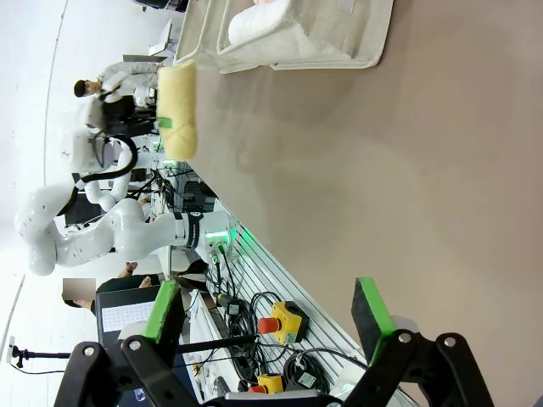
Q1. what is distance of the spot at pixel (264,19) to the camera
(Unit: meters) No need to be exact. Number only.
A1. 0.34

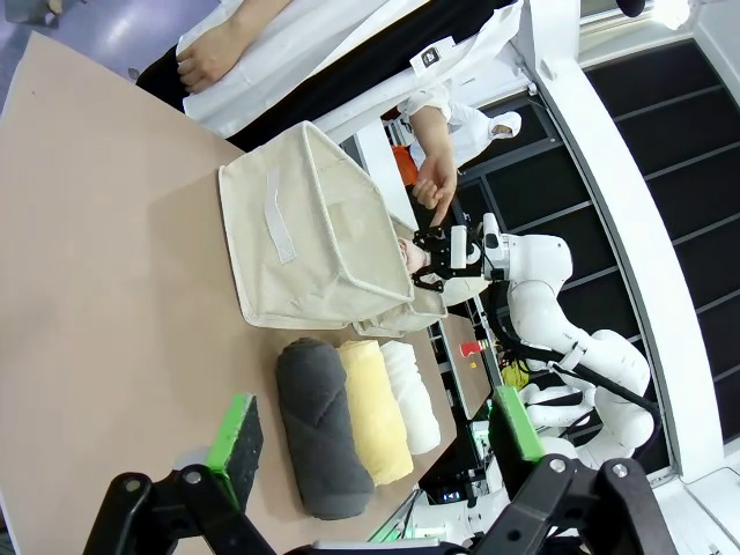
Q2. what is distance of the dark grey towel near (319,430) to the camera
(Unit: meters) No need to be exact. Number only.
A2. 0.43

